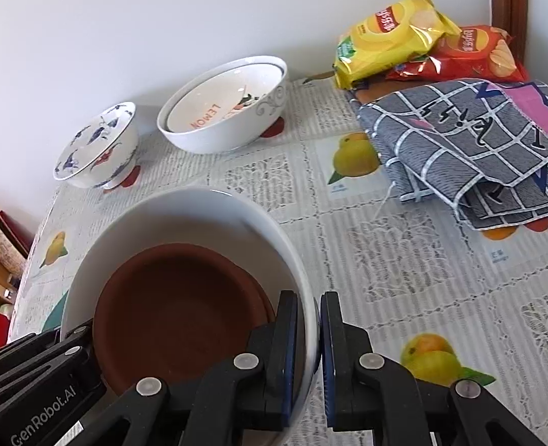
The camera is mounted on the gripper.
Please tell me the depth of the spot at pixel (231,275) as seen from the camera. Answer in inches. ~4.8 in
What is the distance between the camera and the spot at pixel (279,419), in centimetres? ~6.4 cm
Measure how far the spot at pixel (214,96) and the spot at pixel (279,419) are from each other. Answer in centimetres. ~49.1 cm
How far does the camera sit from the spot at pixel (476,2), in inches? ~15.0 in
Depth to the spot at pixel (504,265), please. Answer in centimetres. ~20.8 cm
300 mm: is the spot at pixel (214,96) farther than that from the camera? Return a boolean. True
